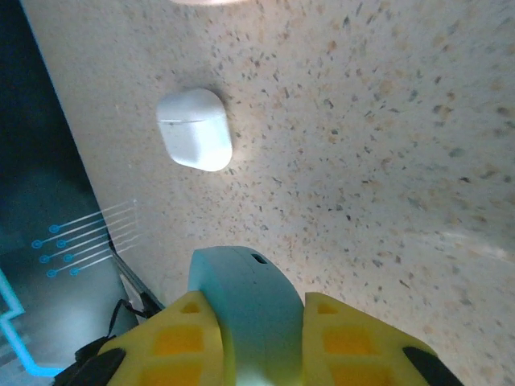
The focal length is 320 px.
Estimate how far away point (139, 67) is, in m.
0.236
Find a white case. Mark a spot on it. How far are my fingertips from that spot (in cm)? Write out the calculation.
Where the fingertips would meet: pixel (263, 313), depth ~ 9.3 cm
White case: pixel (195, 129), depth ~ 15.9 cm
Forward = object depth - fingertip depth = 15.9 - 9.3 = 6.6 cm
Right of the fingertips ~ -3.3 cm
Down from the fingertips ~ -6.9 cm
Straight-line distance = sqrt(forward**2 + right**2 + down**2) = sqrt(6.6**2 + (-3.3)**2 + (-6.9)**2) = 10.1 cm
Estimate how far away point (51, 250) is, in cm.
66.7
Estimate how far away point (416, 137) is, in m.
0.095
